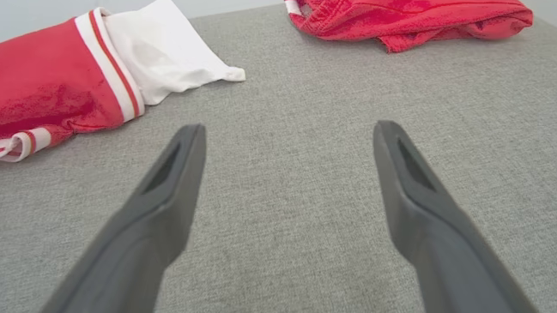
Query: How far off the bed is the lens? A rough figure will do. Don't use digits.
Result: one hundred seventy millimetres
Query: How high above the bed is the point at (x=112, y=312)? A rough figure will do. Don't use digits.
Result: one hundred eight millimetres
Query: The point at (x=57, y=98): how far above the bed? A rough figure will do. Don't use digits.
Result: thirty-five millimetres
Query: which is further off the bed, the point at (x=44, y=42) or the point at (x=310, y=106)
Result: the point at (x=44, y=42)
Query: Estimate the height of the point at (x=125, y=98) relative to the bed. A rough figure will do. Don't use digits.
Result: twenty-one millimetres
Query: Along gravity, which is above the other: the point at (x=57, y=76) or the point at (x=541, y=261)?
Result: the point at (x=57, y=76)
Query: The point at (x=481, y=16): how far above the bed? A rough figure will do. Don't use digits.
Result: twenty-four millimetres
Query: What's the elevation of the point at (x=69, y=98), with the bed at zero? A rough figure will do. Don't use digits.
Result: thirty-two millimetres
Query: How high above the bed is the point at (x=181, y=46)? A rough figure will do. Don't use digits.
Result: twenty millimetres
